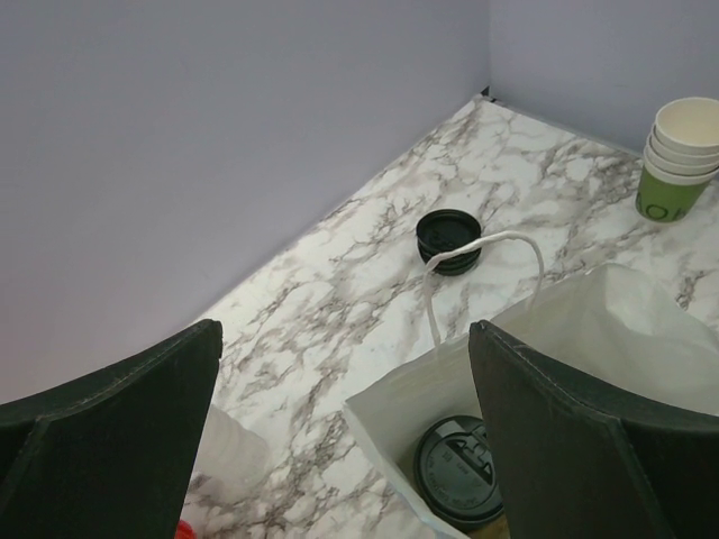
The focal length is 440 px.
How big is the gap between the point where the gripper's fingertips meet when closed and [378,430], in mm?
204

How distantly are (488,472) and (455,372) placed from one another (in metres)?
0.102

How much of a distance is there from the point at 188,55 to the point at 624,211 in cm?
62.7

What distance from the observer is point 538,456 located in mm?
92

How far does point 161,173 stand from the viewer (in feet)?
1.809

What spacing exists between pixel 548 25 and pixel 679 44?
0.202 meters

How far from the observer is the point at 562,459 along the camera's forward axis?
81 millimetres

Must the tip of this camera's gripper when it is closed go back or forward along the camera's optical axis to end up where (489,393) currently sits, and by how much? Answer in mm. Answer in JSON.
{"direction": "back", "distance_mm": 23}

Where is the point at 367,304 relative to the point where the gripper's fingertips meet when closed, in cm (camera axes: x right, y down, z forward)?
(1.4, 2.6, 50.5)

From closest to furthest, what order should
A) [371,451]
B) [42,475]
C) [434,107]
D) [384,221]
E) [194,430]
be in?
1. [42,475]
2. [194,430]
3. [371,451]
4. [384,221]
5. [434,107]

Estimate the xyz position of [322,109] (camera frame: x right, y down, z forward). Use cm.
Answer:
(-6.0, -25.0, 66.4)

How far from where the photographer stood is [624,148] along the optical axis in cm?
72.2

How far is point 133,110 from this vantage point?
49.2 centimetres

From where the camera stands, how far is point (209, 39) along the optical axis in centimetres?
50.5

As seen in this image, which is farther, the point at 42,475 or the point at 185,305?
the point at 185,305

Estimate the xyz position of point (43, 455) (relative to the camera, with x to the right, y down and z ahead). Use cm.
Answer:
(-4.9, 2.8, 6.6)

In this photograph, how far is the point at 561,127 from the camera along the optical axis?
78.9 centimetres

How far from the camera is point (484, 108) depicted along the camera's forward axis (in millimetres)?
857

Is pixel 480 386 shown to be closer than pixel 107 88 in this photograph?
Yes

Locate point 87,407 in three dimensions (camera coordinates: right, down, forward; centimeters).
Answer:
(-4.9, 2.3, 7.7)

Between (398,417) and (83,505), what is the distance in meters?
0.280

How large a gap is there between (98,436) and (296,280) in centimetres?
63.4

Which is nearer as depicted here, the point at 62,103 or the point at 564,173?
the point at 62,103

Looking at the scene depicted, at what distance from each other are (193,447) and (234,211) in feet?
1.861

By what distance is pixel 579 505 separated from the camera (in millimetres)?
75

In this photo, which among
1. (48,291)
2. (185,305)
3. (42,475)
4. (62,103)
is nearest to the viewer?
(42,475)

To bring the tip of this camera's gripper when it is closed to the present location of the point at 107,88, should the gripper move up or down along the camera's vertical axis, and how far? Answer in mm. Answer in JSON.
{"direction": "up", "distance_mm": 218}
